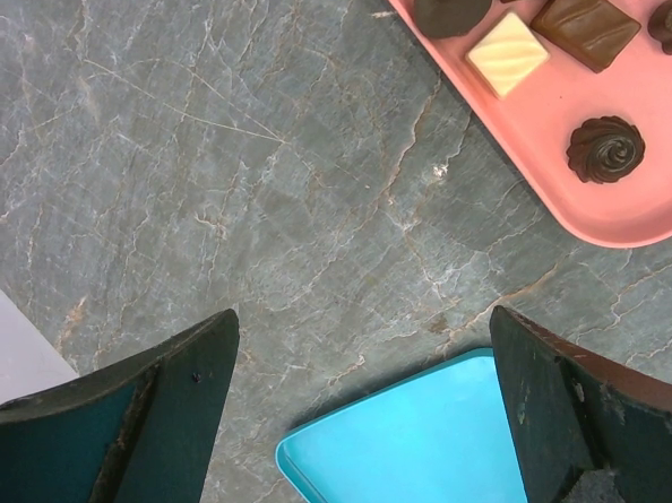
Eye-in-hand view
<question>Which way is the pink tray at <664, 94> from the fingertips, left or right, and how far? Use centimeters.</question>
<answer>Should be 12 centimetres right.</answer>
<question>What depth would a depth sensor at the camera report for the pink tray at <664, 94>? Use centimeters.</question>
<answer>It's about 18 centimetres away.</answer>
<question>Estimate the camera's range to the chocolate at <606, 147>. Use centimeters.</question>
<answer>It's about 18 centimetres away.</answer>
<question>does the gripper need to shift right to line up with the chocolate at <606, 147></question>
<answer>Yep</answer>
